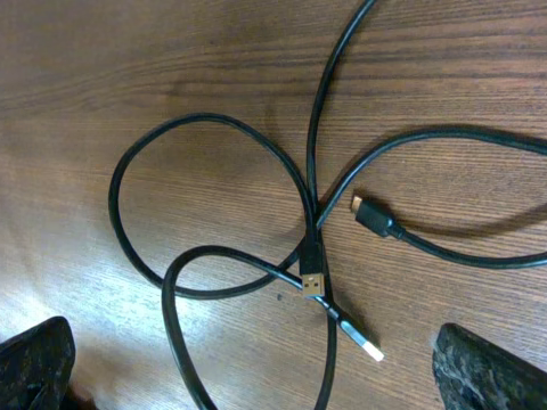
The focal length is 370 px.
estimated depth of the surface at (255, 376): 0.272 m
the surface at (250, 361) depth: 0.274 m
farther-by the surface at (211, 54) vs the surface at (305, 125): 0.038 m
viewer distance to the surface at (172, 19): 0.300 m
